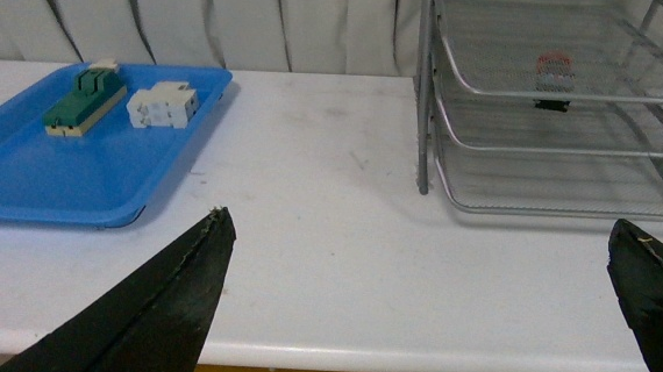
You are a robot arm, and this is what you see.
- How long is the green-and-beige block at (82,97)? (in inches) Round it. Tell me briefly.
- close to 5 inches
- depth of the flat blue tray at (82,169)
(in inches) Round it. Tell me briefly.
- Its depth is about 21 inches.
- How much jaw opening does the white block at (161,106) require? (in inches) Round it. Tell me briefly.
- 3 inches
